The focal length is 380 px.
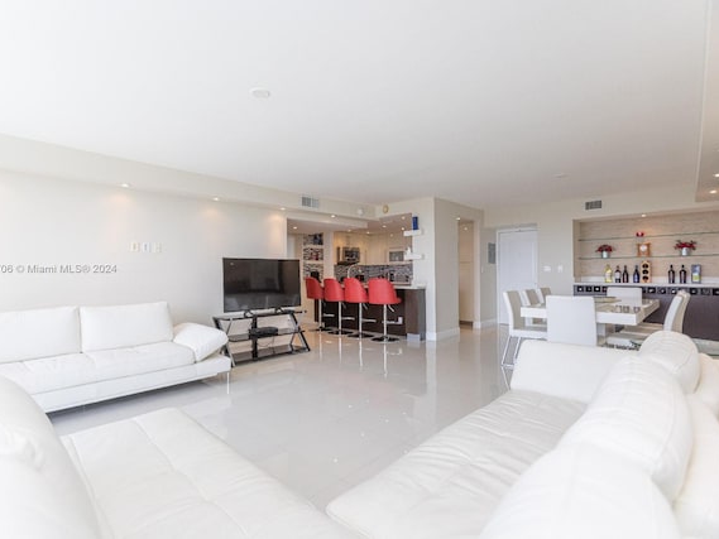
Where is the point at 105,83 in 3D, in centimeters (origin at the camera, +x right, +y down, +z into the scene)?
(-174, -127, 259)

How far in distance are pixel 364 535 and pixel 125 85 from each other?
3.02 meters

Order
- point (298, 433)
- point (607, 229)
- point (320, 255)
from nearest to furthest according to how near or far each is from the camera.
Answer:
point (298, 433)
point (607, 229)
point (320, 255)

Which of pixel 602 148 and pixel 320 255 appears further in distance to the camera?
pixel 320 255

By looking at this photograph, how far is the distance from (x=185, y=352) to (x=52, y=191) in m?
2.33

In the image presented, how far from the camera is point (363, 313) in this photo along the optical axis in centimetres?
686

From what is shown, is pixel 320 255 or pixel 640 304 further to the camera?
pixel 320 255

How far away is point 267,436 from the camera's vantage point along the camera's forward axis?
2719 millimetres

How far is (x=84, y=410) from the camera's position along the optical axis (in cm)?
331

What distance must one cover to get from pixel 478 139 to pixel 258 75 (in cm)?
218

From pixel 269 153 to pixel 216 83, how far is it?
144cm

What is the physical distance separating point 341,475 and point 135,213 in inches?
161

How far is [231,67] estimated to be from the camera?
7.87 ft

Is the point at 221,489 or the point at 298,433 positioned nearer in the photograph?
the point at 221,489

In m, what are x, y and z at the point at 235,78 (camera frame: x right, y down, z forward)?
(-0.83, -1.28, 2.53)

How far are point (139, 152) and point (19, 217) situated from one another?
4.49 ft

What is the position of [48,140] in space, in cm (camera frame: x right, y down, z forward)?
(-304, -126, 368)

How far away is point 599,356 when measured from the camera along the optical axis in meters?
2.17

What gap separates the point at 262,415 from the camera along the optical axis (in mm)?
3102

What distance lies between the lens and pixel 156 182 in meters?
4.48

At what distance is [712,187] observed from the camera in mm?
4749

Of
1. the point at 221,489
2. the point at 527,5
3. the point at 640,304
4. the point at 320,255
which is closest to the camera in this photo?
the point at 221,489

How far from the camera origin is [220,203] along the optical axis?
17.9ft
